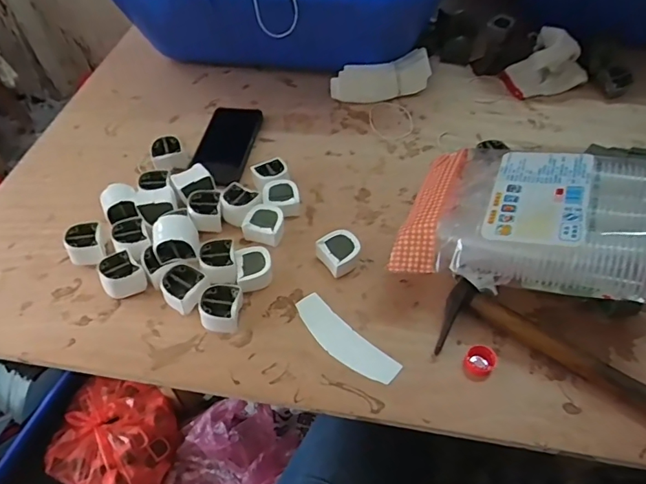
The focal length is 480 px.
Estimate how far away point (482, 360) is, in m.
0.49
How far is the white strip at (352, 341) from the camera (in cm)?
53.1
